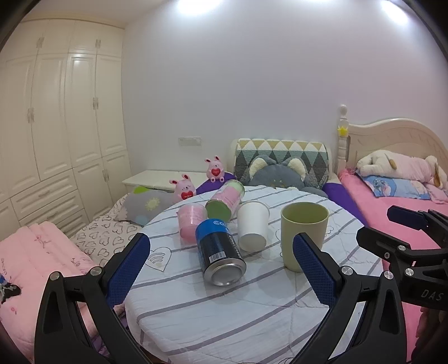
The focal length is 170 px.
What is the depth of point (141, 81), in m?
1.497
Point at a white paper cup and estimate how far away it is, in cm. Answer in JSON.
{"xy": [252, 225], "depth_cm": 30.3}
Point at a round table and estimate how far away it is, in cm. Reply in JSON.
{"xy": [252, 316], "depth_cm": 17.8}
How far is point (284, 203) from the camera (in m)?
0.475
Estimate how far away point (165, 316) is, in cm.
17.8
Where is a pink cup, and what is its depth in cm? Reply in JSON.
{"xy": [191, 221], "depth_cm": 33.0}
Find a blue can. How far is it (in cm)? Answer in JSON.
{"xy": [220, 255], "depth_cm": 22.8}
